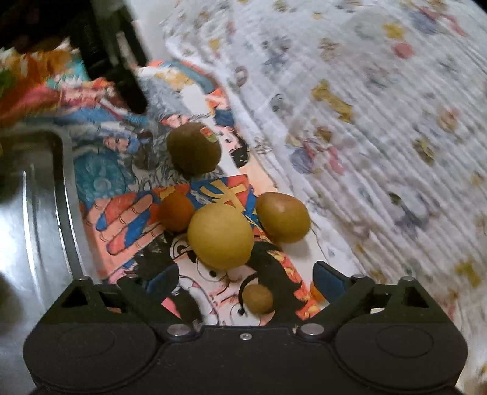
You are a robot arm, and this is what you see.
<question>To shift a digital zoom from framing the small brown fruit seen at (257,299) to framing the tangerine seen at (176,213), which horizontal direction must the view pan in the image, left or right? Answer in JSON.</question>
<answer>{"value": "left"}</answer>
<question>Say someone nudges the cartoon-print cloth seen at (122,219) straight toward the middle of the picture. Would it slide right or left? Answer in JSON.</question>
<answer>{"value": "right"}</answer>
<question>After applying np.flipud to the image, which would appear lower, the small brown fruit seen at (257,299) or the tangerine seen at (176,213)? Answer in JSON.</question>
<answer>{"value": "the tangerine"}</answer>
